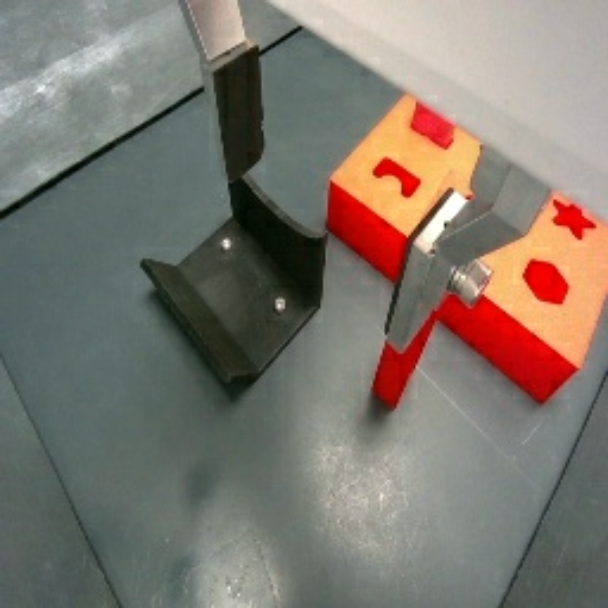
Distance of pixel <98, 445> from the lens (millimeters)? 284
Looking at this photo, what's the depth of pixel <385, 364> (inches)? 10.8
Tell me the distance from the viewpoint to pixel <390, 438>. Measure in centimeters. 29.0
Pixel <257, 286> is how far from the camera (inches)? 13.5
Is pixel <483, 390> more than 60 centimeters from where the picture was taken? no
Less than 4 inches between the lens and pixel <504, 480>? no
